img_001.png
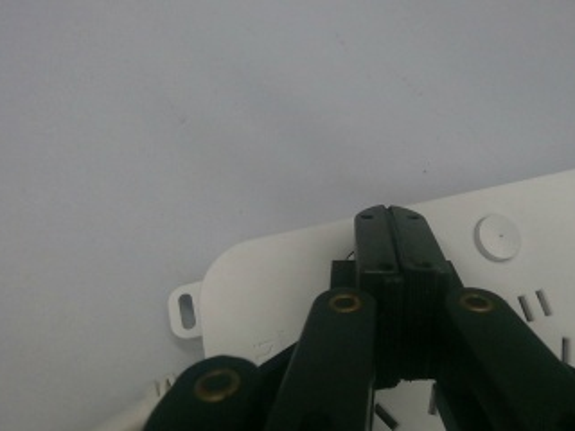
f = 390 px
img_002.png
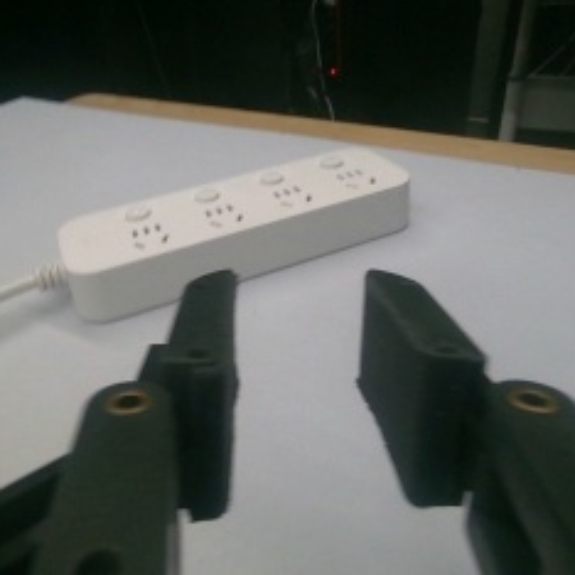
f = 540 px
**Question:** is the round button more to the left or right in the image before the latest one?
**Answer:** right

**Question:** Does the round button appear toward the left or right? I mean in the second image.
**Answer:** left

